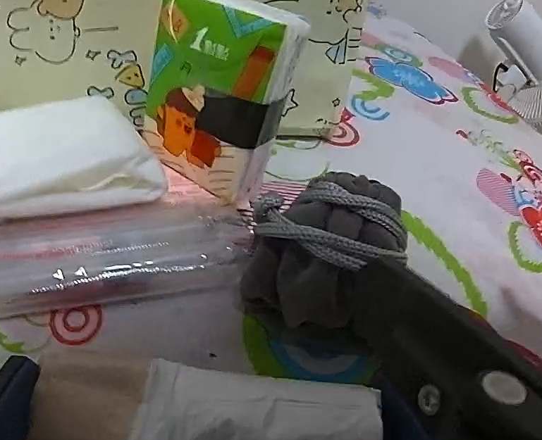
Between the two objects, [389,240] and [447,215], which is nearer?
[389,240]

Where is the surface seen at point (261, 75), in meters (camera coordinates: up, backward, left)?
(0.047, -0.136, 0.002)

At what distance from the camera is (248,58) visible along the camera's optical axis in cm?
13.5

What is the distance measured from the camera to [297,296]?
0.121 meters

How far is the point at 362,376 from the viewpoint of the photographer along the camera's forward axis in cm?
13.0

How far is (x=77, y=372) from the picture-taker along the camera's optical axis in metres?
0.095

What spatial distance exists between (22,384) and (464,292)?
0.163 m

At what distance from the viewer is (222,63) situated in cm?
13.9

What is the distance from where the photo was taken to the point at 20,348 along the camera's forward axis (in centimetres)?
11.2

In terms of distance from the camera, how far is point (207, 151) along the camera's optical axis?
159 millimetres

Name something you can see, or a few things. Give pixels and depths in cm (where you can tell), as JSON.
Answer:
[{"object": "clear plastic packet", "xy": [70, 266]}, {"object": "pale yellow fabric box", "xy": [56, 34], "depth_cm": 15.0}, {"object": "paper roll", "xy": [213, 421], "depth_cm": 8.9}, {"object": "folded white cloth", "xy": [28, 174], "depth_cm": 11.7}, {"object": "green tissue pack", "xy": [220, 97], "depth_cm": 14.6}]

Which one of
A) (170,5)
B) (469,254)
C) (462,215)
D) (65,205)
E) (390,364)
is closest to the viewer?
(390,364)

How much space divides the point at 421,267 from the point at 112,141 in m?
0.130

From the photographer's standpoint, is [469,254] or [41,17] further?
[469,254]

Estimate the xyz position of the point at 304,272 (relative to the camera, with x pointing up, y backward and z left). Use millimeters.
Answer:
(-15, -121, -10)

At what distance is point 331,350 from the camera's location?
13.6 cm

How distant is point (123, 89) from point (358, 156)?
12.5 cm
